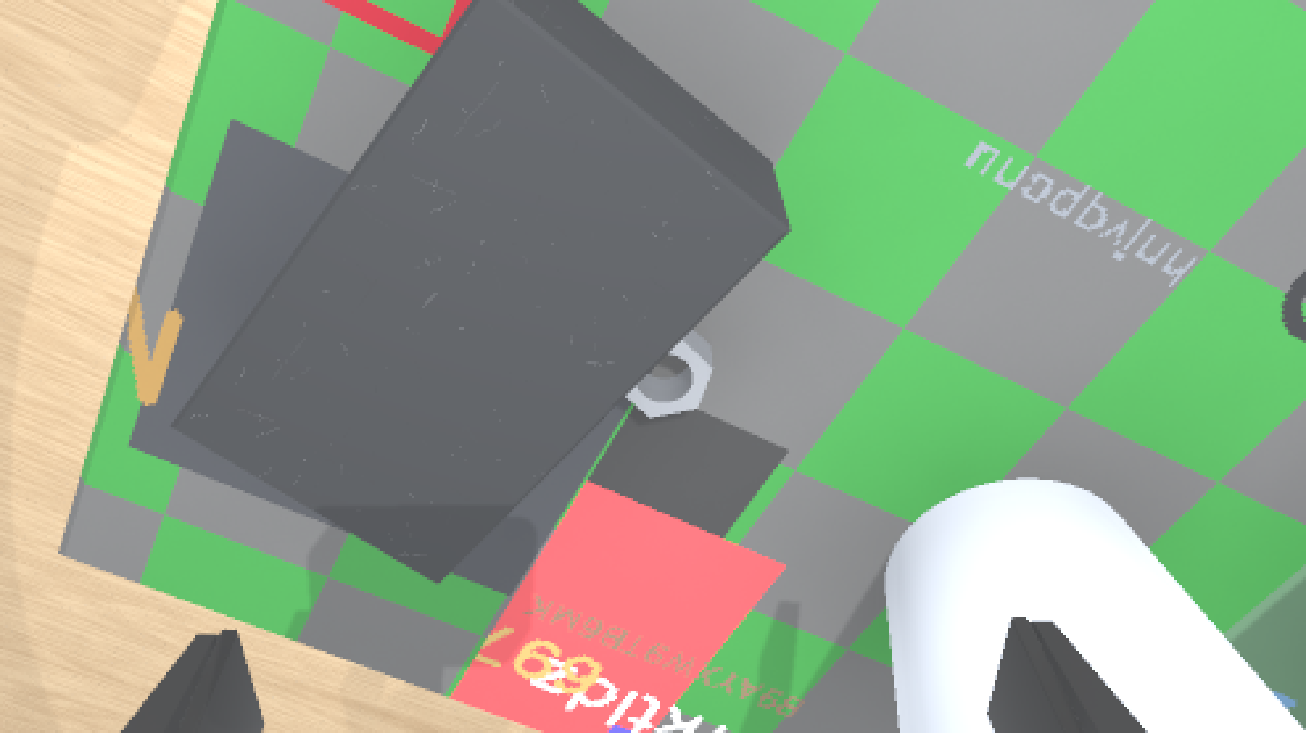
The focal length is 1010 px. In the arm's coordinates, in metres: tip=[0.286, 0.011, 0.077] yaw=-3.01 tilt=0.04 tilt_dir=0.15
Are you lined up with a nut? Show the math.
Nut: pixel (676, 386)
Where the gripper would land: (633, 388)
Error right in the picture ≈ 0.009 m
Error up in the picture ≈ -0.002 m
Picture right, in the arm's axes = (cos(yaw), sin(yaw)) = (cos(-3.01), sin(-3.01)) = (-0.991, -0.131)
Picture up, in the arm's axes = (-sin(yaw), cos(yaw)) = (0.131, -0.991)
Move = error right × picture right + error up × picture up = 0.009 × (-0.991, -0.131) + (-0.002) × (0.131, -0.991) = (-0.009, 0.001) m
Goal = tip + move = (0.286, 0.011) + (-0.009, 0.001) = (0.277, 0.012) m
Length of the move = √((-0.009)² + 0.001²) = 0.009 m
Lined up (within 0.02 m)? 0.009 < 0.02, so yes
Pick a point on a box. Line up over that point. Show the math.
Box: pixel (489, 278)
Where the gripper would land: (633, 388)
Error right in the picture ≈ -0.021 m
Error up in the picture ≈ 0.034 m
Picture right, in the arm's axes = (cos(yaw), sin(yaw)) = (cos(-3.01), sin(-3.01)) = (-0.991, -0.131)
Picture up, in the arm's axes = (-sin(yaw), cos(yaw)) = (0.131, -0.991)
Move = error right × picture right + error up × picture up = -0.021 × (-0.991, -0.131) + 0.034 × (0.131, -0.991) = (0.025, -0.031) m
Goal = tip + move = (0.286, 0.011) + (0.025, -0.031) = (0.311, -0.020) m
Length of the move = √(0.025² + (-0.031)²) = 0.040 m
Lined up to begin with (within 0.02 m)? 0.040 ≥ 0.02, so no
